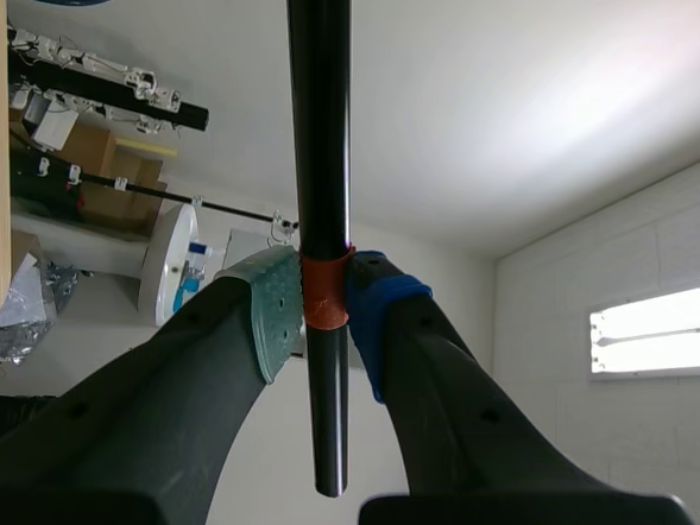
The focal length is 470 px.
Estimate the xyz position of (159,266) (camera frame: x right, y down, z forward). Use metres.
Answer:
(-0.760, 0.016, 1.886)

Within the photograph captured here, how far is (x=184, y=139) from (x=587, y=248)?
73.11 inches

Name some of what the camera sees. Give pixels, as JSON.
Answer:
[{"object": "rod", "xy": [319, 125]}]

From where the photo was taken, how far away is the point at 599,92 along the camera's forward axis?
54.93 inches

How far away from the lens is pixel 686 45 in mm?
1190

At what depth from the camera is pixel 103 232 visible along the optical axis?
2.067m

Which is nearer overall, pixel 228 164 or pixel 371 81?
pixel 371 81

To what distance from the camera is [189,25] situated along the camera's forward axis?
4.510 feet

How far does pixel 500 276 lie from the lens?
2730mm

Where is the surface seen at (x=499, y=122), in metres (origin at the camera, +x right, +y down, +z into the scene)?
(0.529, -0.494, 1.612)

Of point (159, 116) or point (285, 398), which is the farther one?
point (285, 398)

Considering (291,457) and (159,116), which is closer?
(159,116)

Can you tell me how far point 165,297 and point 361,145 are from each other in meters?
1.065

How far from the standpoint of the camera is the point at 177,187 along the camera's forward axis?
7.616ft

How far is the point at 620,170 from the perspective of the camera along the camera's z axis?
176.2cm

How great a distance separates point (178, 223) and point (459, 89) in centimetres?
122.4

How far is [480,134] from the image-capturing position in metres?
1.696

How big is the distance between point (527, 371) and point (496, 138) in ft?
4.025
